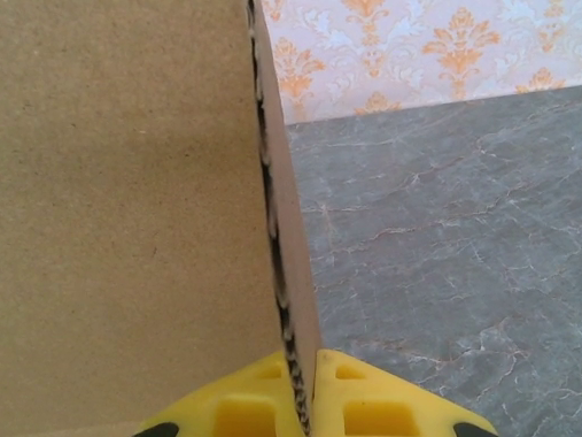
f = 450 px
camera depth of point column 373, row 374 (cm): 8.0
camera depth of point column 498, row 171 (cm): 29.7
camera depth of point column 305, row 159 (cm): 35.2
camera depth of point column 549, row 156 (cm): 29.6
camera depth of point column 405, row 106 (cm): 39.8
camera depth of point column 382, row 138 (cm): 34.8
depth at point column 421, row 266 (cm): 25.9
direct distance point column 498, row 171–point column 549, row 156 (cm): 3.7
